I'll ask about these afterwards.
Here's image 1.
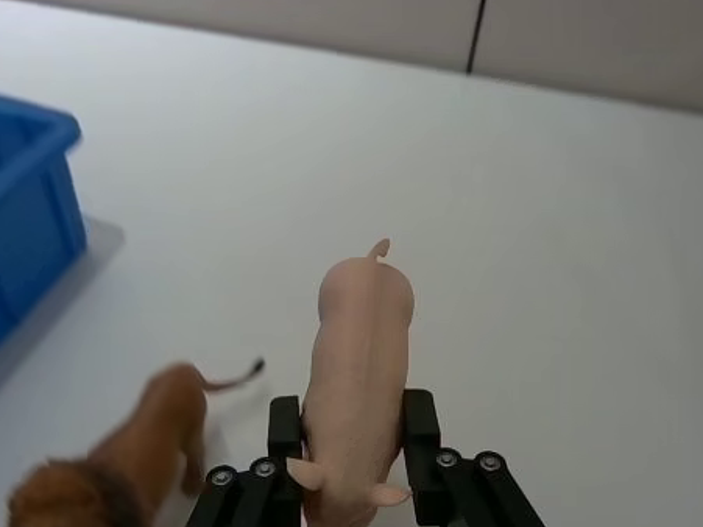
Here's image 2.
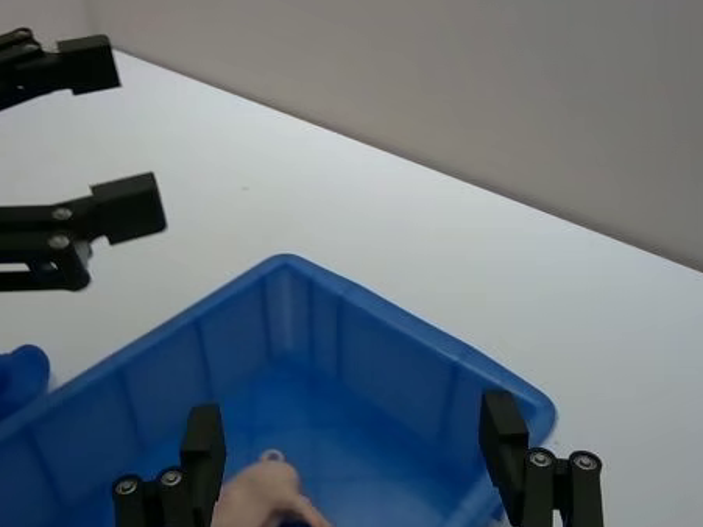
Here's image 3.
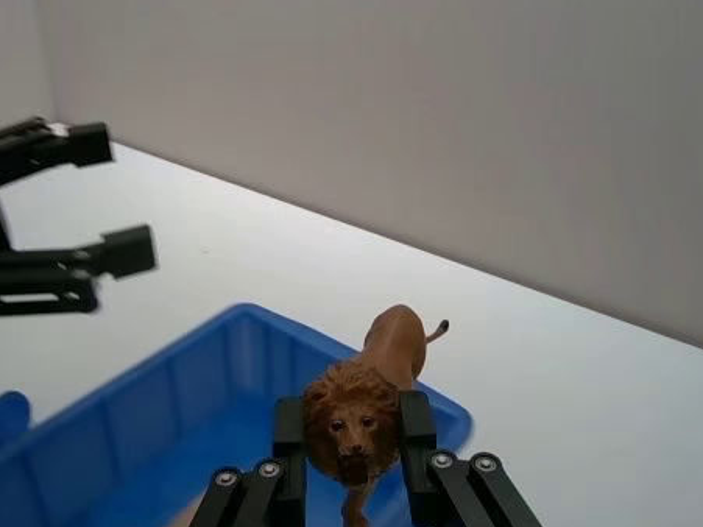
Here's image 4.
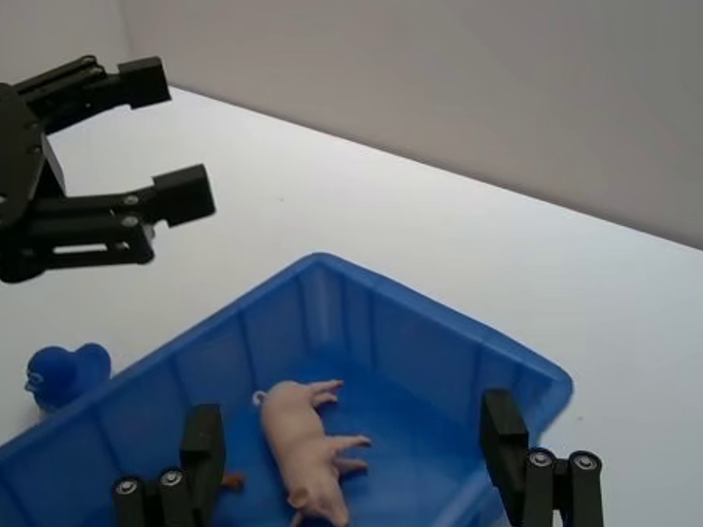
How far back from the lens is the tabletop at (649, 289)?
45.4 centimetres, roughly.
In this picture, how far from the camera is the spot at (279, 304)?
37.1 centimetres from the camera.
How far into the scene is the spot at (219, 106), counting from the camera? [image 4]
Close to 76.7 centimetres.
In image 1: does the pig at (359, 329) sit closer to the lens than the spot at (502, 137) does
Yep
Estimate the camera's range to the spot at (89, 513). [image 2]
Estimated at 29.6 centimetres.
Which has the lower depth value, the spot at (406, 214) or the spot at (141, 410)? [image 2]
Pretty sure it's the spot at (141, 410).
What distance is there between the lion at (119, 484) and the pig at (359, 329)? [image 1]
Straight line: 7.6 centimetres.
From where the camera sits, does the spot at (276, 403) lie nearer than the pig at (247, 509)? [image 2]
Nope
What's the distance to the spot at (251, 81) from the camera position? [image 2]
The camera is 69.1 centimetres from the spot at (251, 81).
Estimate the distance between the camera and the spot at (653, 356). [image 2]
The camera is 39.9 centimetres from the spot at (653, 356).
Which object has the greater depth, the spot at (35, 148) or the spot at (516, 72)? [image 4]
I'd go with the spot at (516, 72).
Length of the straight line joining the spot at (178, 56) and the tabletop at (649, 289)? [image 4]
I'd say 66.3 centimetres.
